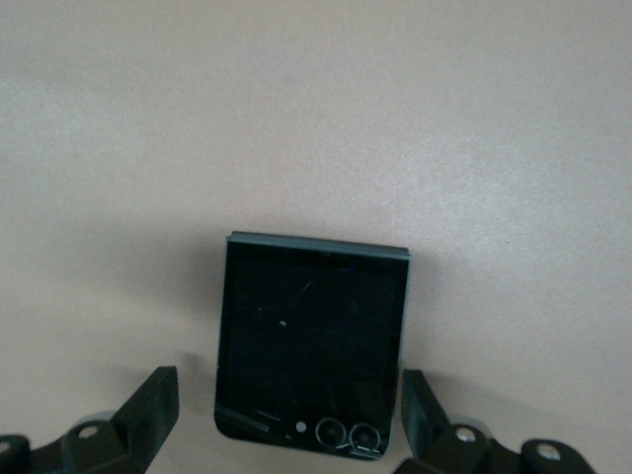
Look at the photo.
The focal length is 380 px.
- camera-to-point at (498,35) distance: 15.3 cm.
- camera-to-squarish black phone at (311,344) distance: 14.5 cm.
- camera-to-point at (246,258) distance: 14.6 cm.
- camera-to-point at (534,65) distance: 15.1 cm.
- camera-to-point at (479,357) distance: 15.6 cm.
